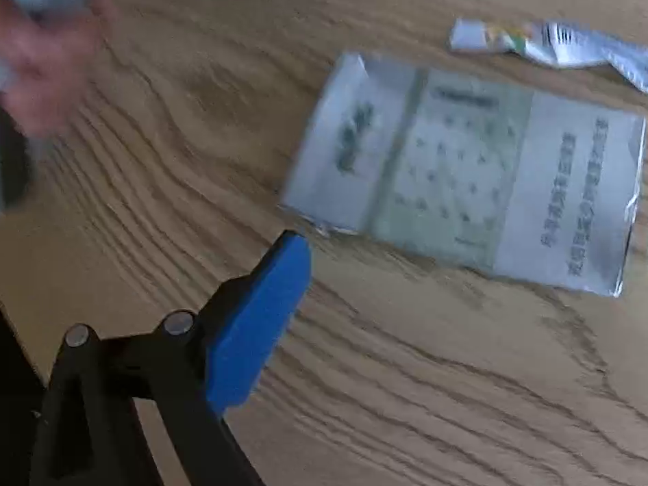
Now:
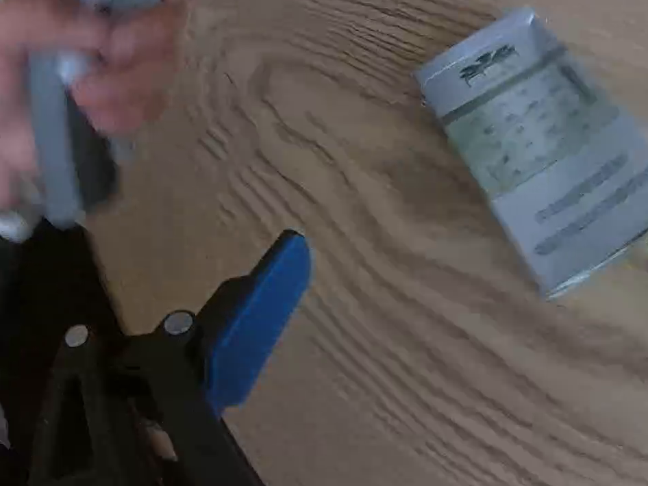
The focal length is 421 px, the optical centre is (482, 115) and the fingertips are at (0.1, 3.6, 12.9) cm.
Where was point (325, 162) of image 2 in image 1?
[143, 84]
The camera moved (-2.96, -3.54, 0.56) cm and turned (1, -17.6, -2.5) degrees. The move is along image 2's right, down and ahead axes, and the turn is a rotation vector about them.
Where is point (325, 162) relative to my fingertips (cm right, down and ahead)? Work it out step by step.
Match in image 1: (143, 84)
Lens distortion: too large to triangulate
Depth by eye ≈ 16.7 cm
Right of the camera ≈ -6.6 cm
Down from the camera ≈ 2.0 cm
Offset = (right, down, depth) − fingertips = (-6.6, 2.0, 16.7) − (0.1, 3.6, 12.9) = (-6.7, -1.6, 3.8) cm
Between the fingers? no
